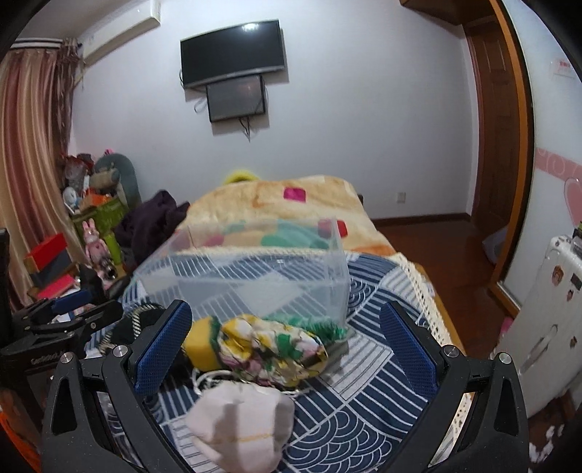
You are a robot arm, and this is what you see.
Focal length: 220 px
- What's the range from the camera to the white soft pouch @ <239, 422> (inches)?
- Approximately 4.4 in.
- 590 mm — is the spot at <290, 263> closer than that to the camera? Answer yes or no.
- Yes.
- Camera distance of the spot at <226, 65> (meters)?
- Approximately 1.143 m.
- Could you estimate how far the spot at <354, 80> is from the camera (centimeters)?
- Approximately 125.0 cm.
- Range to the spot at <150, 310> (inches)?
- Approximately 8.1 in.
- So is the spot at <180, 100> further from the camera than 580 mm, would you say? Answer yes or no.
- Yes.
